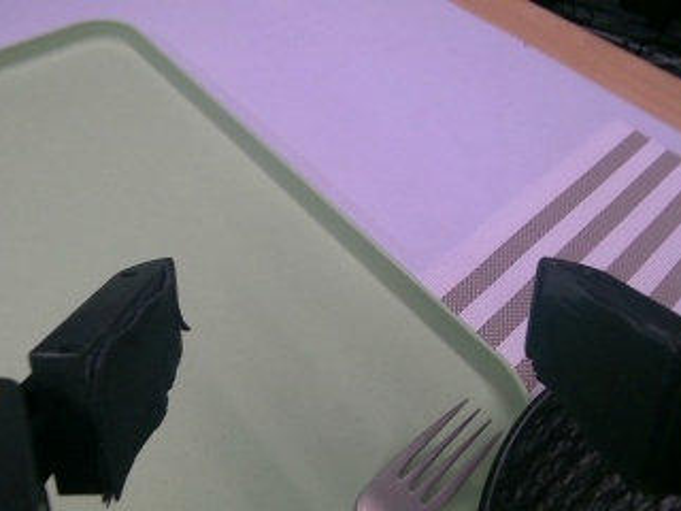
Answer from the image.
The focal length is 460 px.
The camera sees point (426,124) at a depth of 305 millimetres.
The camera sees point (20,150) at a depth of 256 millimetres.
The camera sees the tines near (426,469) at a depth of 182 millimetres.
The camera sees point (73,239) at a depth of 226 millimetres.
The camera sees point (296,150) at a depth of 280 millimetres.
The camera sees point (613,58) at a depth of 393 millimetres.
